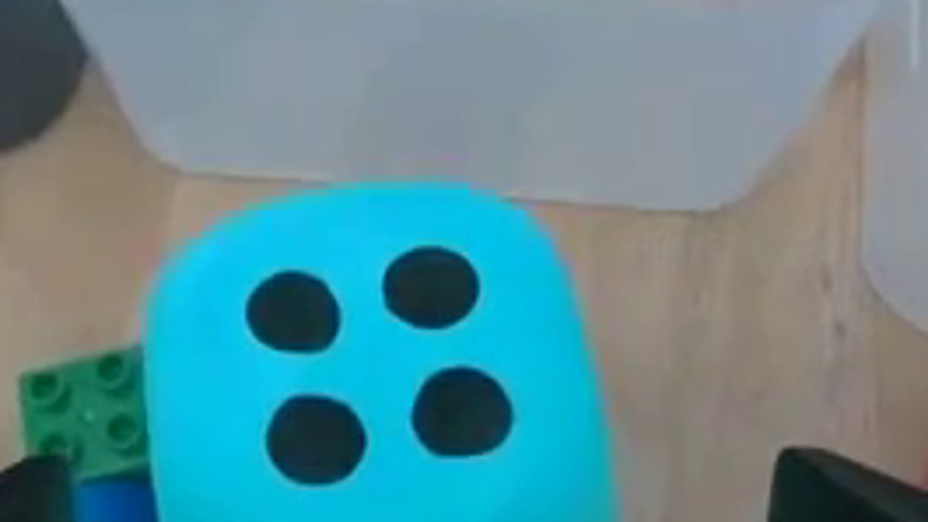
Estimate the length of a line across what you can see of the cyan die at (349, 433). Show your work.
Real size ≈ 8.0 cm
Endpoints: (150, 457), (602, 403)
Apparent size = √((602 - 150)² + (457 - 403)²) = 455 px
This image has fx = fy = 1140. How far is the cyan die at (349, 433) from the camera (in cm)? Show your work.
Depth = focal length × real size / apparent size = 1140 × 8.0 / 455 = 20.0 cm
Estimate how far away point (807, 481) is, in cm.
10.0
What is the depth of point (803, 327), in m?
0.29
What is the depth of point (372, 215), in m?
0.22
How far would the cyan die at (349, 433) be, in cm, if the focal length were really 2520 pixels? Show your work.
Depth = focal length × real size / apparent size = 2520 × 8.0 / 455 = 44.3 cm
